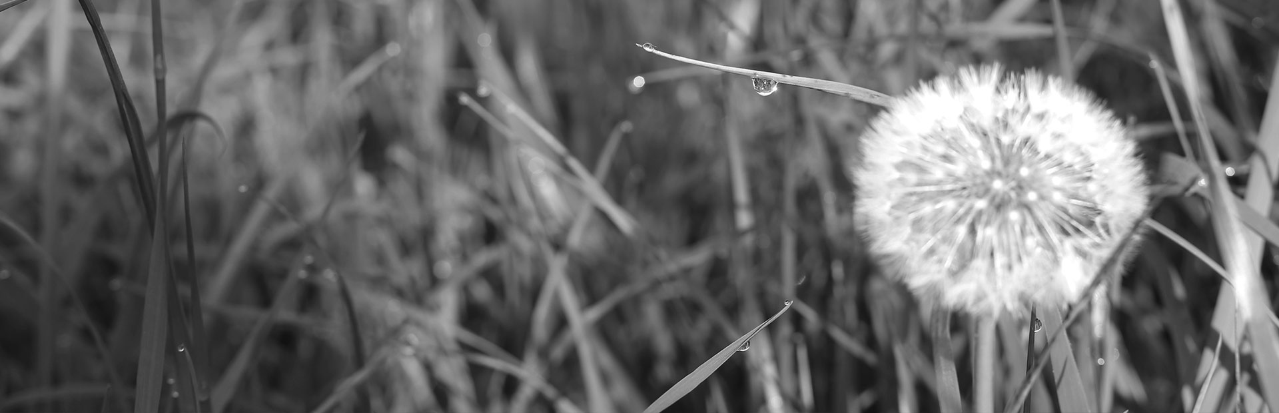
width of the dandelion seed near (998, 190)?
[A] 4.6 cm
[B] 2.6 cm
A
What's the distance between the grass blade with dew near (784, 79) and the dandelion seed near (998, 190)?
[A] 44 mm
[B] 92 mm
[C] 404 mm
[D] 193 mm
A
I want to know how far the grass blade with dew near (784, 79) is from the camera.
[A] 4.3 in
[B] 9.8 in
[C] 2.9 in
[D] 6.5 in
D
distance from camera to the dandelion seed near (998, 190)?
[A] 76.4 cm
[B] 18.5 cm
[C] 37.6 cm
B
